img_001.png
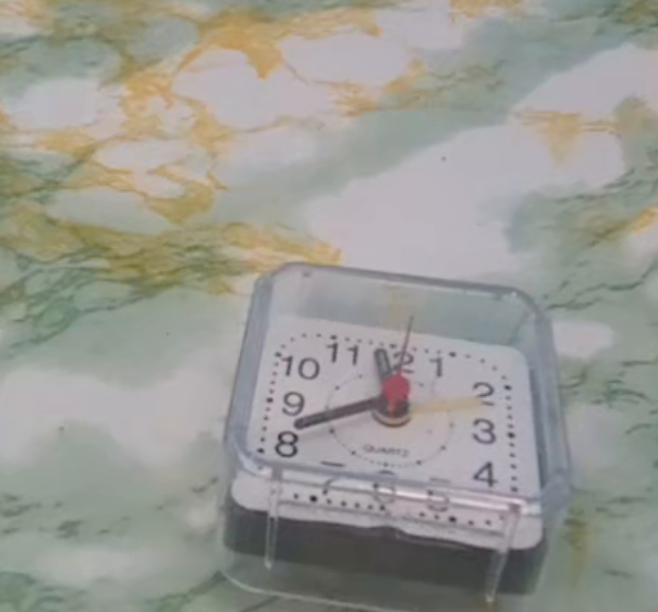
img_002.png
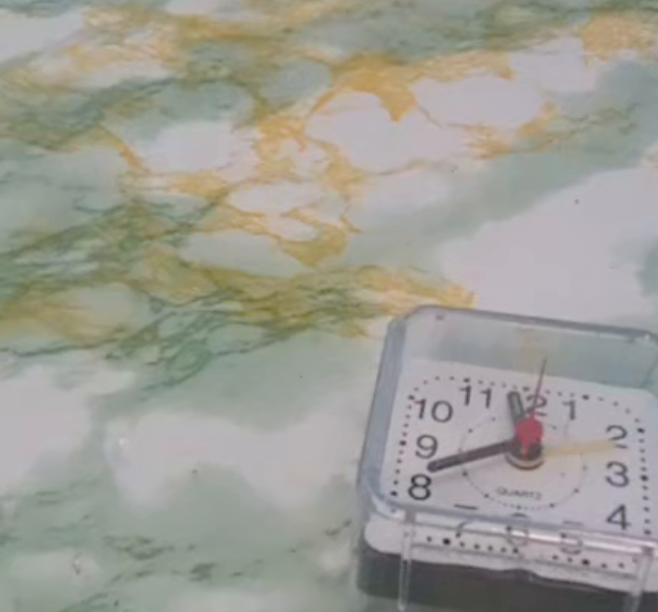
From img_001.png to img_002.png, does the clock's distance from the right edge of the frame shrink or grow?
shrink
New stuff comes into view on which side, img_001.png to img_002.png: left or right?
left
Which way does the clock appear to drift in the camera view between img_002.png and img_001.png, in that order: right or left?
left
